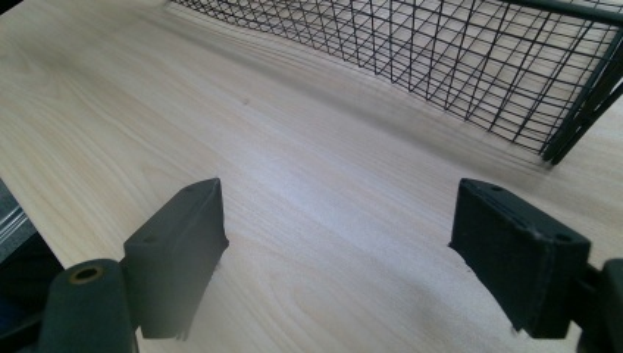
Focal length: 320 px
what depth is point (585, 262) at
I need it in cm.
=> That's 6.5 cm.
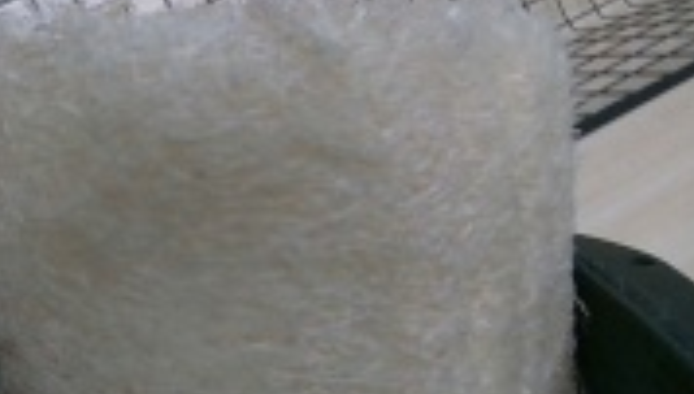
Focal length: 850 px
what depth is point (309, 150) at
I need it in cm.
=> That's 6.9 cm.
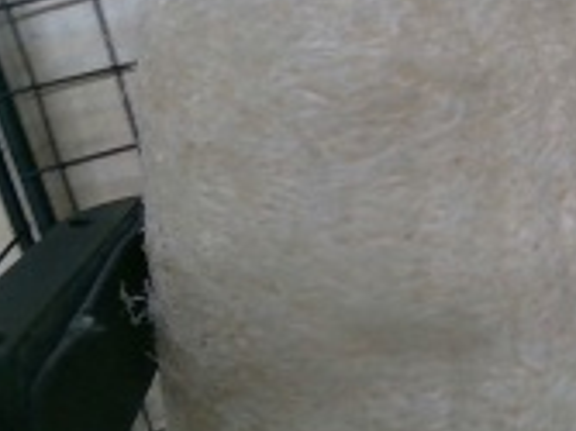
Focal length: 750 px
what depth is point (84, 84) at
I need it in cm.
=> That's 12.3 cm.
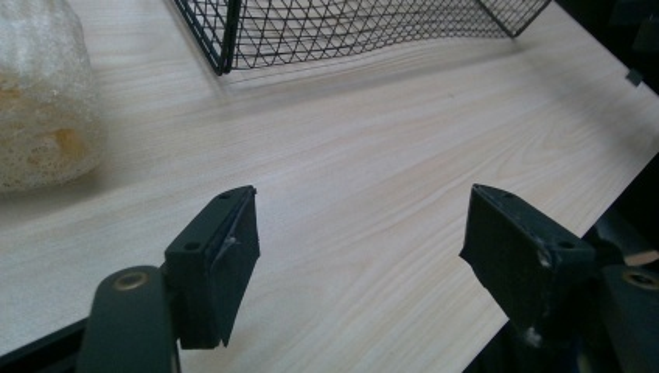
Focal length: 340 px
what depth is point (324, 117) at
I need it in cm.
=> That's 22.0 cm.
